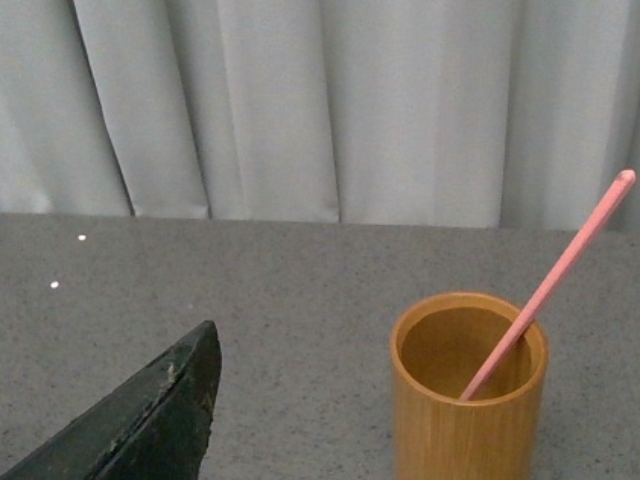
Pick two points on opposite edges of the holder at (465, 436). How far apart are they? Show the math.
Real size ≈ 7.3 cm
Edges: (394, 423), (537, 423)
Size in the image = 537 − 394 = 143 px
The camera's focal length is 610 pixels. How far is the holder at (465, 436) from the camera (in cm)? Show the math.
Distance = focal length × real size ÷ size in the image = 610 × 7.3 ÷ 143 = 31.1 cm
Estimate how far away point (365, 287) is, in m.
0.543
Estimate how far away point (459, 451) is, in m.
0.293
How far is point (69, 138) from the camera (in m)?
0.603
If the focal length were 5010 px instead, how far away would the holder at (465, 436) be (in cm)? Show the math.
Distance = focal length × real size ÷ size in the image = 5010 × 7.3 ÷ 143 = 255.8 cm
